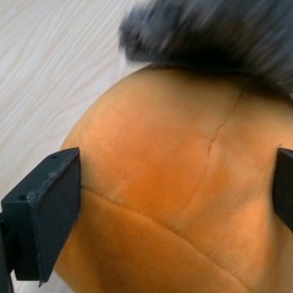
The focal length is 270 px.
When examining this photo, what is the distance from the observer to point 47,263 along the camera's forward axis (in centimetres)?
6.8

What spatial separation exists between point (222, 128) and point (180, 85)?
22mm

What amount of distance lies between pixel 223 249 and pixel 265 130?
0.142ft

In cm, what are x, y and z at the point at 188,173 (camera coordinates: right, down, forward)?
(1.3, 0.9, 8.4)

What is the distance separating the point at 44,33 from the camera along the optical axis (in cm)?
33.1

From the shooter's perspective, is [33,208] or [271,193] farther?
[271,193]

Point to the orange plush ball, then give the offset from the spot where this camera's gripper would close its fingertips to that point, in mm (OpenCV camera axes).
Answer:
[188,195], offset (0, 8, -31)

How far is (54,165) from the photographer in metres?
0.081

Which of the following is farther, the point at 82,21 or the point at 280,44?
the point at 82,21

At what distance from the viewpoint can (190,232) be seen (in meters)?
0.081

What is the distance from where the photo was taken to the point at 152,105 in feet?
0.306

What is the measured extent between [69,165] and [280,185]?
0.229ft

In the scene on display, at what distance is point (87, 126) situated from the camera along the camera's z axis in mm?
100

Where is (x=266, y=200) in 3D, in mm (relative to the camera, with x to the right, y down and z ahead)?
(41, 18, 88)

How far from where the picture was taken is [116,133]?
9.3cm

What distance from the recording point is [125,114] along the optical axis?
9.4 cm

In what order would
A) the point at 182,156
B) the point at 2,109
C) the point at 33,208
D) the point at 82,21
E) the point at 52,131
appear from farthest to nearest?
the point at 82,21, the point at 2,109, the point at 52,131, the point at 182,156, the point at 33,208

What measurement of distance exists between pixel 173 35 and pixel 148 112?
0.030 m
